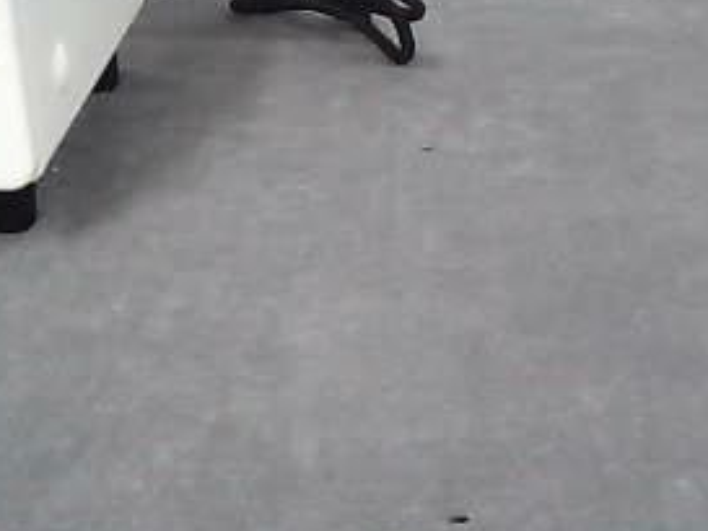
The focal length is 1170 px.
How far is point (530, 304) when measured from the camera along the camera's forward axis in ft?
1.35

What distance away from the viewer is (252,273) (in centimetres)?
42.7

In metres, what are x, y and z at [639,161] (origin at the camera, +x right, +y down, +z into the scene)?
(0.127, -0.046, 0.519)

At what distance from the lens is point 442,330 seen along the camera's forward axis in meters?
0.40

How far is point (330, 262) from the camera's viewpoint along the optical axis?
0.43 meters

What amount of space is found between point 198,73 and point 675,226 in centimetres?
25.8

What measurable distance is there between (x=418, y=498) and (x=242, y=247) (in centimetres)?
15.3

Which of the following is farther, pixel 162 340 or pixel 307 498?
pixel 162 340

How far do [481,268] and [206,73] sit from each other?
0.745 ft

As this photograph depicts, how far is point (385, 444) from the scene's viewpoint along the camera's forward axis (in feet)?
1.12

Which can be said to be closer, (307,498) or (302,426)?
(307,498)

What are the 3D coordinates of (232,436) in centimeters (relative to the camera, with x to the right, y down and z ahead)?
(-3.6, 5.0, 34.2)

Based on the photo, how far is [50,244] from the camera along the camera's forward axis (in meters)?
0.44

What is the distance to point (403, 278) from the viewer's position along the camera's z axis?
0.43 metres

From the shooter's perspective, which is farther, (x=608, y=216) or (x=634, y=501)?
(x=608, y=216)

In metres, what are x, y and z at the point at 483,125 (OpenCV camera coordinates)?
(0.061, -0.065, 0.551)

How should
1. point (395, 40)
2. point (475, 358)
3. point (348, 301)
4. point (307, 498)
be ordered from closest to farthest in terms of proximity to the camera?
1. point (307, 498)
2. point (475, 358)
3. point (348, 301)
4. point (395, 40)

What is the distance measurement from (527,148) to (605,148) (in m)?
0.04

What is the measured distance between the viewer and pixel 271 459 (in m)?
0.33

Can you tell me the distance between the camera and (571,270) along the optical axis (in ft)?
1.42

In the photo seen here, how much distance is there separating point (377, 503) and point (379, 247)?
14.7 centimetres

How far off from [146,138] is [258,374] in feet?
0.62

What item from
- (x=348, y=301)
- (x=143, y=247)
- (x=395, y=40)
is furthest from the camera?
(x=395, y=40)
